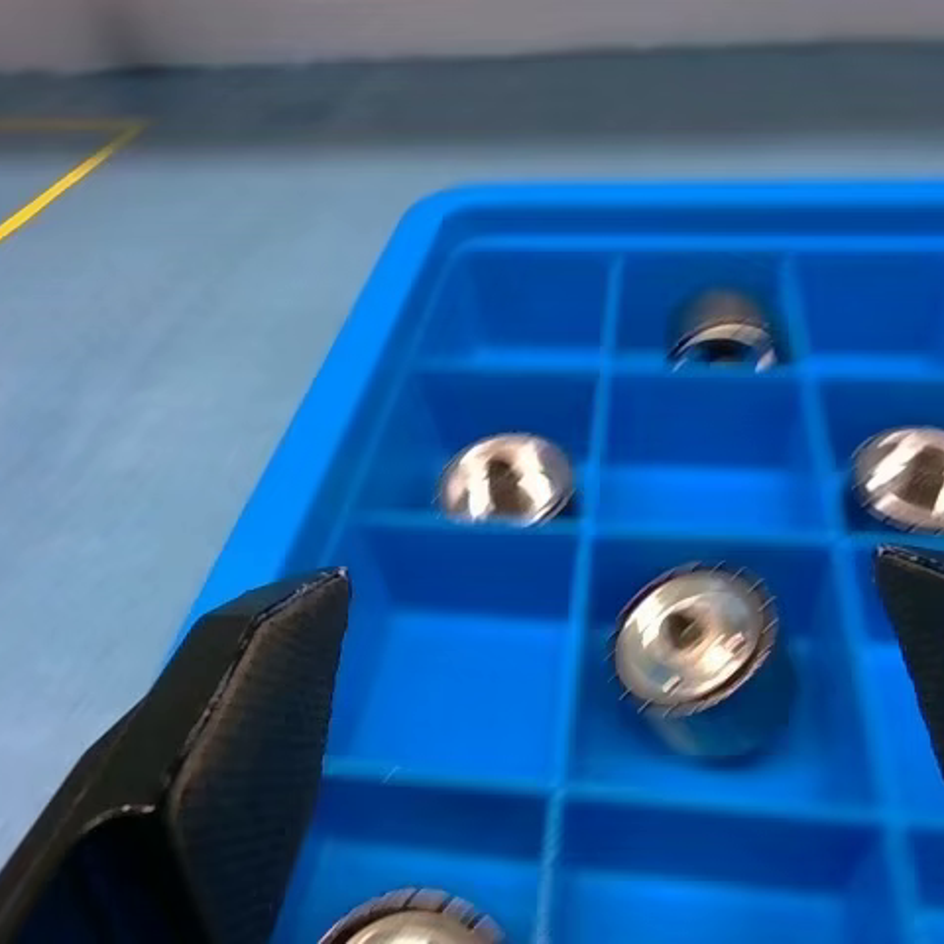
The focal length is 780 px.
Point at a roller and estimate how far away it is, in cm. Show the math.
Location: (695, 651)
Endpoints: (674, 571), (731, 758)
Size in the image = sqrt((731 - 674)^2 + (758 - 571)^2) = 195 px
True size: about 4.2 cm
Distance from the camera = focal length * true size / size in the image = 780 * 4.2 / 195 = 16.8 cm
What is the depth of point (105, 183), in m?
0.440
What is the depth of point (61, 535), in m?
0.245
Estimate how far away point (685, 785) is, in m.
0.166
